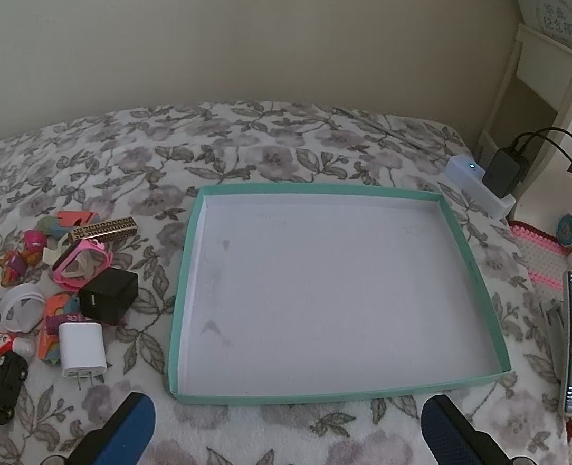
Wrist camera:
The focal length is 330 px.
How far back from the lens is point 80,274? 310mm.
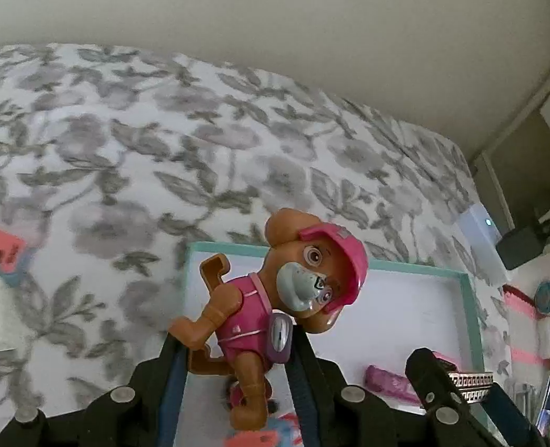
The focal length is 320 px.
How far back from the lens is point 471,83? 444mm.
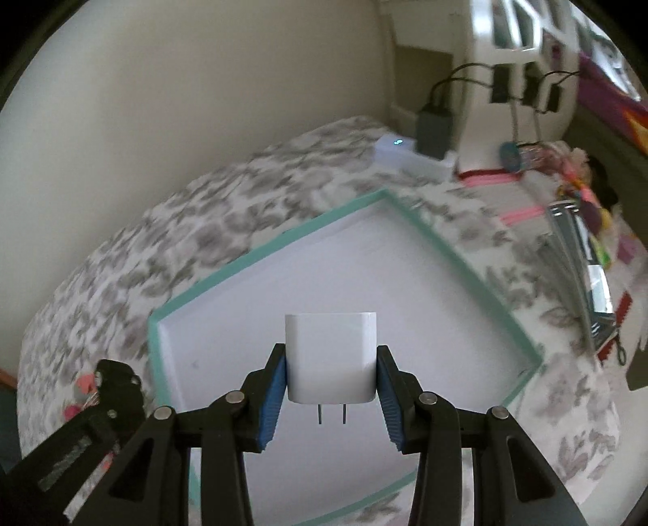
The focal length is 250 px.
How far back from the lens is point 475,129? 256mm.
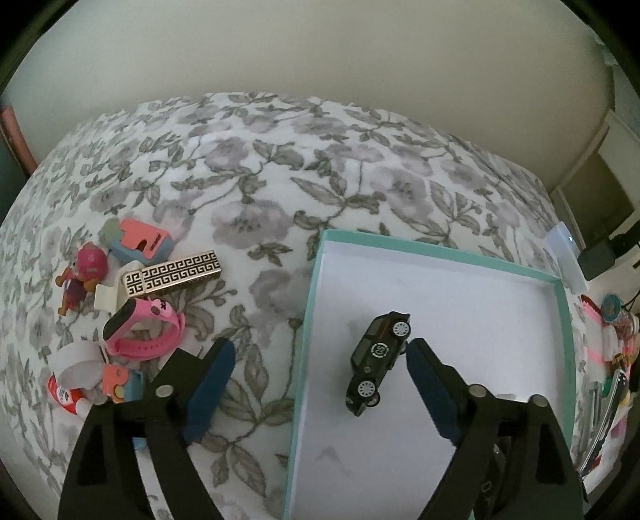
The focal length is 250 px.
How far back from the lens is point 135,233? 182mm.
